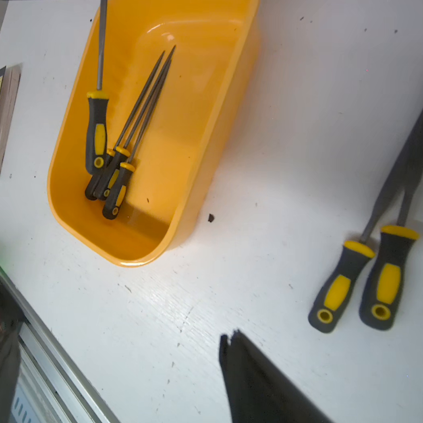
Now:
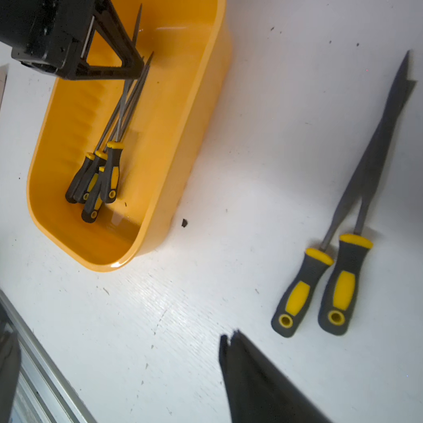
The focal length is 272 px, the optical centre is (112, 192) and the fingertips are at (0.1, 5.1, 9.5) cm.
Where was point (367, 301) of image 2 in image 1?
[414, 294]
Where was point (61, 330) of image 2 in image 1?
[81, 328]
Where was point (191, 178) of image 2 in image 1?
[218, 173]
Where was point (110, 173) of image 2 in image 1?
[131, 170]
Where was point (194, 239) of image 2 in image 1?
[222, 234]
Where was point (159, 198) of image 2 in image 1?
[190, 194]
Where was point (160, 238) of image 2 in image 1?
[186, 234]
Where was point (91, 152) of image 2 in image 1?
[111, 148]
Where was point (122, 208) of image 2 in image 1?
[144, 204]
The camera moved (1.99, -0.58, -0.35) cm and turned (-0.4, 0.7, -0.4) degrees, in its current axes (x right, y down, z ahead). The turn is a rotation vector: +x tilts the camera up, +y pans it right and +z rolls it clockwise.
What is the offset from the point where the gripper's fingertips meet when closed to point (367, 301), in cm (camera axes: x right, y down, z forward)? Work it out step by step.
In image 1: (414, 294)
Lens distortion: small
Without the rotation = (414, 294) rotated by (0.4, -0.7, 0.4) degrees = (405, 293)
Shift in x = 405 - 367 = 38 px
Pixels from centre = 405 - 112 = 293 px
Depth = (focal length · move right - pixels from centre · move ahead) / shift = (272 · 1.99 - 293 · (-0.35)) / 38 = (541.28 - (-102.55)) / 38 = 643.83 / 38 = 16.9 cm
Right of the camera ≈ 15.9 cm
Down from the camera ≈ 6.3 cm
Offset = (right, down, depth) - fingertips = (15.9, 6.3, 16.9) - (0.1, 5.1, 9.5) = (15.8, 1.2, 7.4) cm
Between the fingers? no
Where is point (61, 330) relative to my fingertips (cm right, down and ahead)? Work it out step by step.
In image 1: (81, 328)
Lens distortion: small
Without the rotation = (81, 328) rotated by (0.4, -0.7, 0.4) degrees = (77, 326)
Shift in x = 77 - 61 = 16 px
Pixels from centre = 77 - 112 = -35 px
Depth = (focal length · move right - pixels from centre · move ahead) / shift = (272 · 1.99 - (-35) · (-0.35)) / 16 = (541.28 - 12.25) / 16 = 529.03 / 16 = 33.1 cm
Right of the camera ≈ -6.2 cm
Down from the camera ≈ 15.7 cm
Offset = (right, down, depth) - fingertips = (-6.2, 15.7, 33.1) - (0.1, 5.1, 9.5) = (-6.3, 10.6, 23.6) cm
Between the fingers? no
